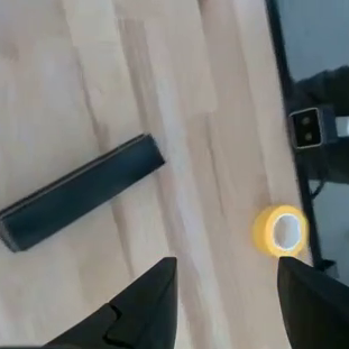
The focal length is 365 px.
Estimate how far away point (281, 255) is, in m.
0.413
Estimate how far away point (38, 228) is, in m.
0.268
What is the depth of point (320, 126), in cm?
40.6
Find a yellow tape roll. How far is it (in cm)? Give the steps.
Pixel: (282, 229)
Endpoints: (253, 231), (308, 231)
Span in pixels = 308 − 253 = 55 px
Actual span ≈ 6.7 cm
Depth = focal length × actual span / span in pixels = 365 × 6.7 / 55 = 44.5 cm
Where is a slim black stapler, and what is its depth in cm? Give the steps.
Pixel: (78, 193)
Endpoints: (68, 173), (89, 211)
Span in pixels = √((89 − 68)² + (211 − 173)²) = 43 px
Actual span ≈ 3.4 cm
Depth = focal length × actual span / span in pixels = 365 × 3.4 / 43 = 28.9 cm
